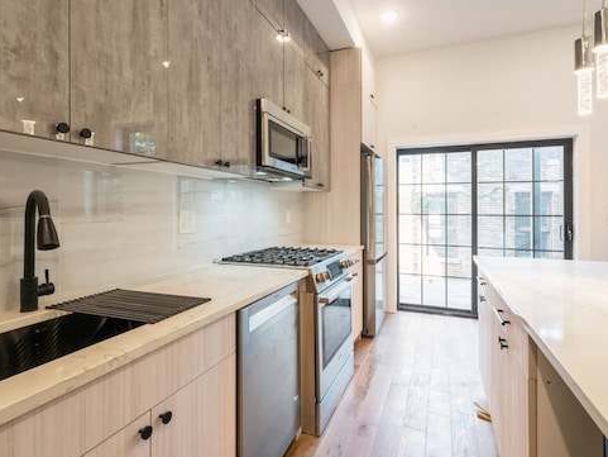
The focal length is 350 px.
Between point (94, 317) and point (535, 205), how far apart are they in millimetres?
4178

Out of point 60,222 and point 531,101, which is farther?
point 531,101

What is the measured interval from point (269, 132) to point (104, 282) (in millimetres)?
1140

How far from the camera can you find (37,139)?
92cm

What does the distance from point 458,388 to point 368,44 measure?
3362 millimetres

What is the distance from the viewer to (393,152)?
13.4ft

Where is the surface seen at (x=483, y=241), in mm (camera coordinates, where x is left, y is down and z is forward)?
(-2010, 137, 3983)

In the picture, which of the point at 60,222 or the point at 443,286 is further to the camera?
the point at 443,286

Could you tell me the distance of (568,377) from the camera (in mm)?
787

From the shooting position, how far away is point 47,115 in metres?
0.89

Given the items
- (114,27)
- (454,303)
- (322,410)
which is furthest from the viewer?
(454,303)

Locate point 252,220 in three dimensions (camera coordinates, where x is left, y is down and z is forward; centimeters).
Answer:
(37, -6, 251)

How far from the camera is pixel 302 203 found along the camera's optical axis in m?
3.37

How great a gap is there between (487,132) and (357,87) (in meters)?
1.57

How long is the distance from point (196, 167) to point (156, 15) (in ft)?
1.88

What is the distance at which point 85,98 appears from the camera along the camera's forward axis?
0.99m

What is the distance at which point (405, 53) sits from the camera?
4000 millimetres

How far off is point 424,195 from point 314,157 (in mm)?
1904

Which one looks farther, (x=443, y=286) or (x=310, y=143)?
(x=443, y=286)

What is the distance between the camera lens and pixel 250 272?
1.80 metres

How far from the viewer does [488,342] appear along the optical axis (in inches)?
81.8

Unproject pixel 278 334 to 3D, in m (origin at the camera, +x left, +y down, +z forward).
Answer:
(0.11, 0.47, 1.59)

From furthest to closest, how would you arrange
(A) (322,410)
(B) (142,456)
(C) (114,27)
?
(A) (322,410), (C) (114,27), (B) (142,456)
